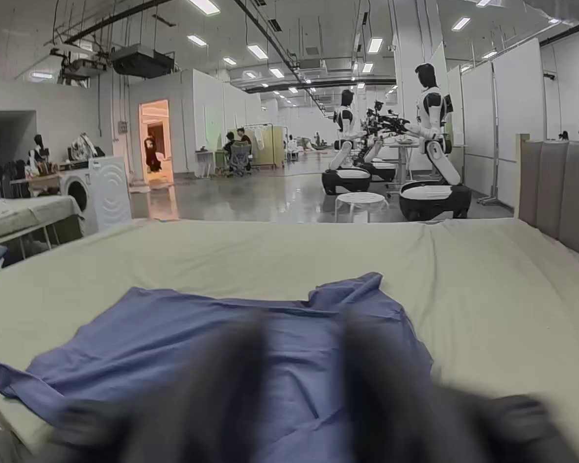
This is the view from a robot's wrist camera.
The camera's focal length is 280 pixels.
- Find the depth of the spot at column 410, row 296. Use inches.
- 22.8 inches
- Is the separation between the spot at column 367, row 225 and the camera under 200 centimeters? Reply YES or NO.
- YES
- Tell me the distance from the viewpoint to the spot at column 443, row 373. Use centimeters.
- 35.5 centimeters
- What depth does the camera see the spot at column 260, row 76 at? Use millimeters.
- 7845 millimeters
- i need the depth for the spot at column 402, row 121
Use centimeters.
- 220.9 centimeters
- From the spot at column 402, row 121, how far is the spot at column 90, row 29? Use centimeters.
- 623.8 centimeters
